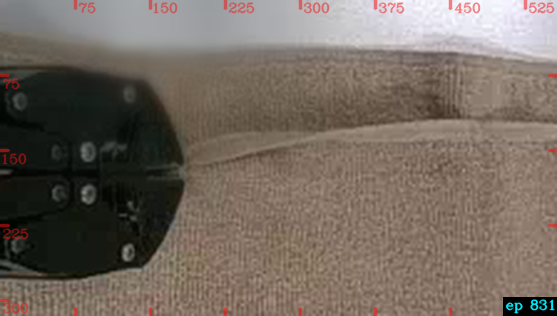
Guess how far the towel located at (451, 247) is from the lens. roughly 23.8 centimetres
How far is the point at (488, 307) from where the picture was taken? roughly 24.2 centimetres
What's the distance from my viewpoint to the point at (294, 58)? roughly 23.2 centimetres
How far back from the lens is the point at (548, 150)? roughly 24.9 centimetres
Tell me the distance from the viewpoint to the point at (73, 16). roughly 22.1 centimetres
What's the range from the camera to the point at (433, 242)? roughly 23.8 centimetres
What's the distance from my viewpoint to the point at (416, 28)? roughly 24.5 centimetres
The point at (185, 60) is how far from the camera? roughly 22.6 centimetres
